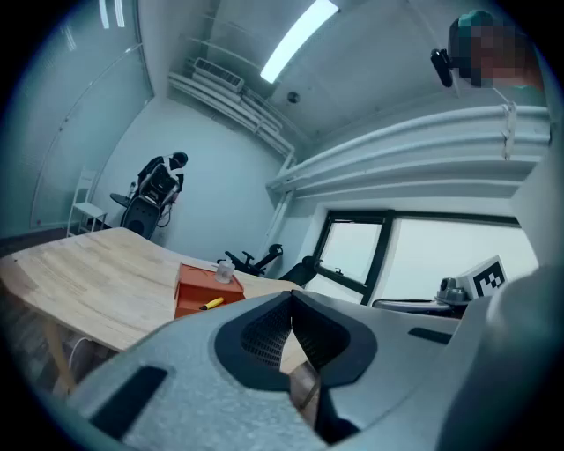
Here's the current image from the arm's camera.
**Find out if point (217, 218) is farther than 1 m from the camera
Reply YES or NO.**
YES

**Which is the more distant of point (248, 123) and the box at pixel (196, 291)?**
point (248, 123)

**Determine the distance from point (217, 218) to the box at pixel (196, 291). Give it in meters. Digits only.**
2.03

**what is distance of point (209, 130) to the camera
Give it in meters. Digits only.**
1.91

**So how far away from us is point (372, 214) in this picture in meters? Digits only.**
1.43

**Check the photo: how much farther is point (284, 151) than point (335, 284) in meters? Digits only.**
0.89

**How much distance separates the camera from point (204, 243) in meters? Digits only.**
2.08

